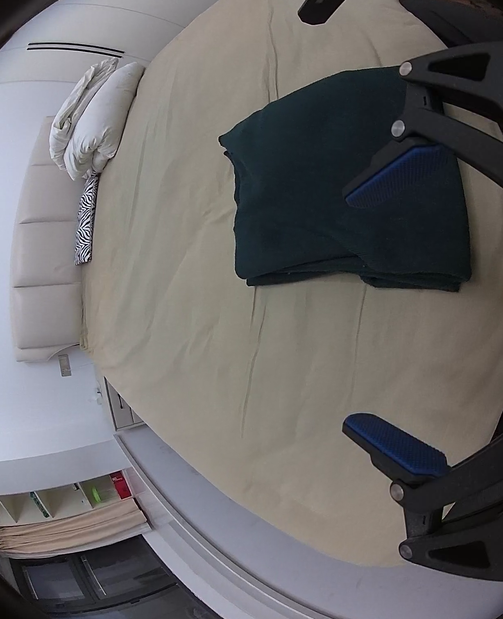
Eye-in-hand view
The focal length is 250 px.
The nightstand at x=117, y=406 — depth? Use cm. 172.2 cm
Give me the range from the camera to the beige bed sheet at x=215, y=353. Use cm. 39.9 cm
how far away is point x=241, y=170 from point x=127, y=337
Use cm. 65.2 cm
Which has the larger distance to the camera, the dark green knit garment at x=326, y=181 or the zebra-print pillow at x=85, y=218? the zebra-print pillow
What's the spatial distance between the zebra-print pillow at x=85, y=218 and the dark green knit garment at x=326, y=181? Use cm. 165.2 cm
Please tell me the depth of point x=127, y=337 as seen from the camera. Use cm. 74.9 cm
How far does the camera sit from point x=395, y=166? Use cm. 6.6 cm
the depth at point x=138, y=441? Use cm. 165.4 cm
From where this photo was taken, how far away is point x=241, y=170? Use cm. 31.5 cm
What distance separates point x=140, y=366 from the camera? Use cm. 67.7 cm
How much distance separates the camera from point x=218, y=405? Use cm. 40.5 cm
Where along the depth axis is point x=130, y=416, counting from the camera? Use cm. 179.8 cm
